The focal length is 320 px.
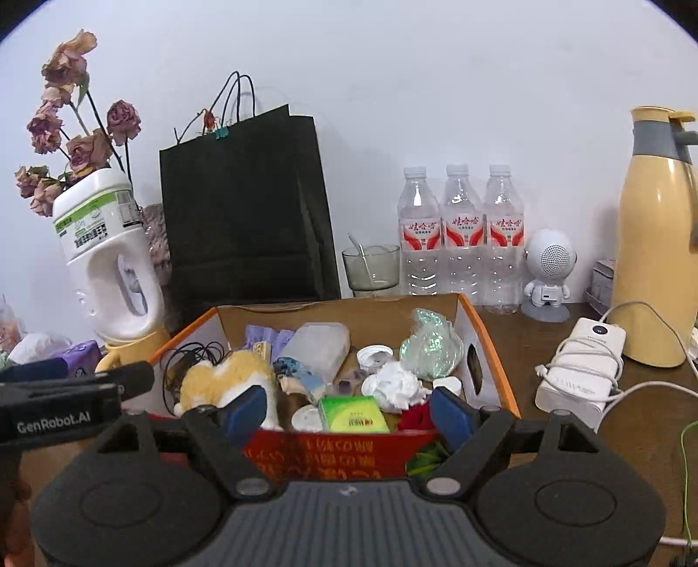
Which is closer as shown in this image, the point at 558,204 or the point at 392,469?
the point at 392,469

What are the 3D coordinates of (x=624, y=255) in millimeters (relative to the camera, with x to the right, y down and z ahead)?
(338, -72, 288)

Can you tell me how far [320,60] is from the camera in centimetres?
40.3

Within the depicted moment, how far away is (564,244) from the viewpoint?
15.02 inches

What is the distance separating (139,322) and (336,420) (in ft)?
0.932

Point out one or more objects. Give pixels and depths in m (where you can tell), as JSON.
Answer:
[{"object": "glass", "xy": [373, 271]}, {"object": "green pack", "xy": [351, 415], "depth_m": 0.257}, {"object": "translucent tub", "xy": [319, 349], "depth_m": 0.351}, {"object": "yellow flask", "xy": [655, 244]}, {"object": "greenish plastic bag", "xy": [430, 345], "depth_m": 0.311}]

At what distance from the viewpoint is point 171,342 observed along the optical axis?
32.8cm

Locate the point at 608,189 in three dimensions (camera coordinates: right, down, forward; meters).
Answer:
(0.431, -0.209, 0.382)

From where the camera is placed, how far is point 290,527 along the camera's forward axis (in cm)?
4.4

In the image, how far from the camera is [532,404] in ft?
0.886

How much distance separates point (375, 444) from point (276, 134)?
37.4 centimetres

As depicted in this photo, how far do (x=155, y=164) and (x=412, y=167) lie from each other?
502 mm

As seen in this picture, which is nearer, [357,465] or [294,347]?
[357,465]

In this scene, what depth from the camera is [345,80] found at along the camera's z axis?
1.352ft

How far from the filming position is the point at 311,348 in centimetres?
35.2

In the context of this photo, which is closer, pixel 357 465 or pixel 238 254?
pixel 357 465

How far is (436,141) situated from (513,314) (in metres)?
0.290

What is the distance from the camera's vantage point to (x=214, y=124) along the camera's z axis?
16.43 inches
